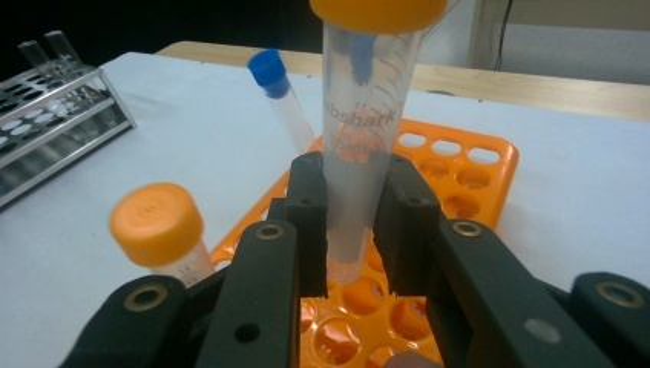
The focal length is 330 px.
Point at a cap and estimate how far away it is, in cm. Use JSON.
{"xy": [267, 68], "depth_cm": 15.4}
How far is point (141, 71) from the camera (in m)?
0.520
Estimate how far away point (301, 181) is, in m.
0.085
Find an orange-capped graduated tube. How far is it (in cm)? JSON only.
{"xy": [157, 223], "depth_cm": 8.2}
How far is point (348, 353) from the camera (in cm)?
13.3
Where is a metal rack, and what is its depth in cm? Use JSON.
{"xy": [63, 111], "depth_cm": 33.7}
